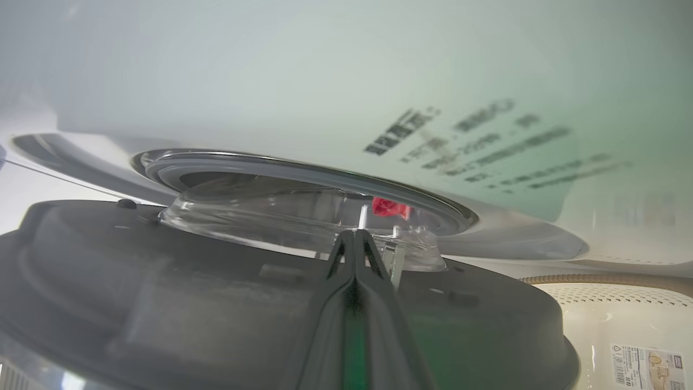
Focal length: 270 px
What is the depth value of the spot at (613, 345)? Approximately 368 mm.
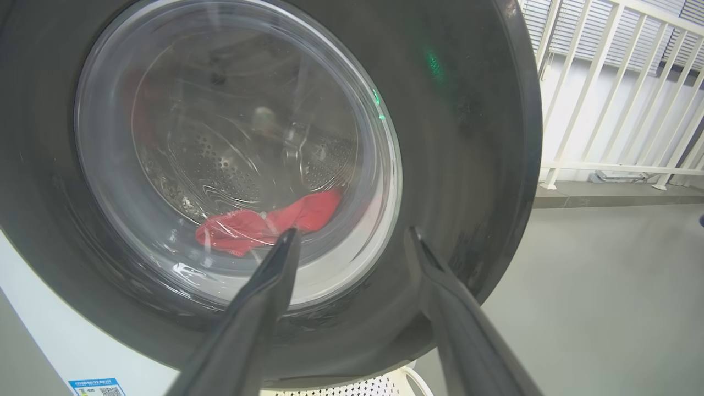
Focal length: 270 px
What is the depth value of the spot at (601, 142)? Approximately 1451 mm.
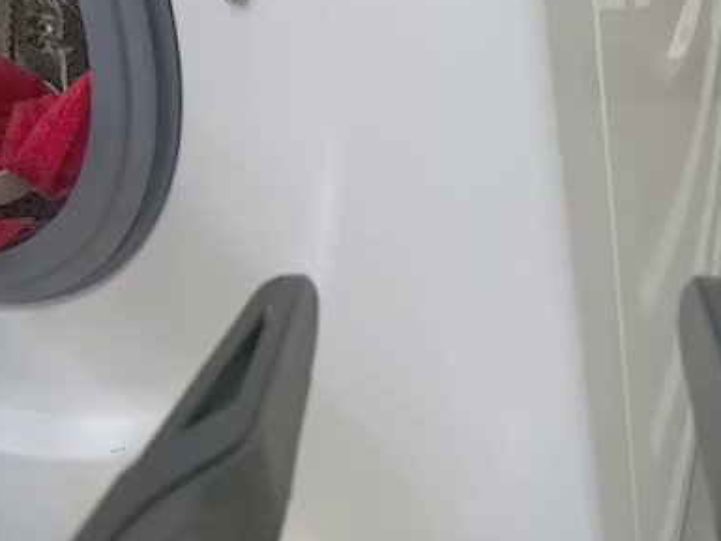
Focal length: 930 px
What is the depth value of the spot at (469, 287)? Approximately 281 mm.
